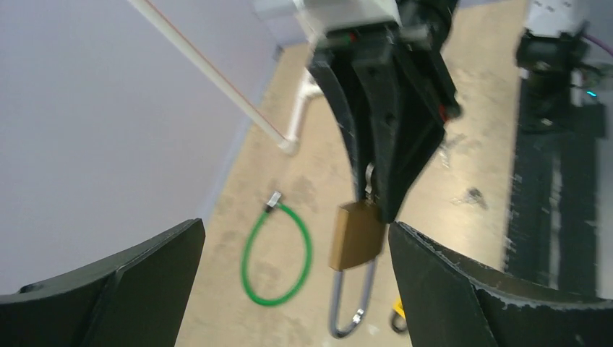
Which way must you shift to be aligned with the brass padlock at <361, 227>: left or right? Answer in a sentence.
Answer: The brass padlock at <361, 227> is positioned to the gripper's right.
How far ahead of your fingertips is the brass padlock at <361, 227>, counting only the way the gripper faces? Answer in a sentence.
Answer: Depth-wise, along the approach, the brass padlock at <361, 227> lies in front of the fingers by 3.6 cm.
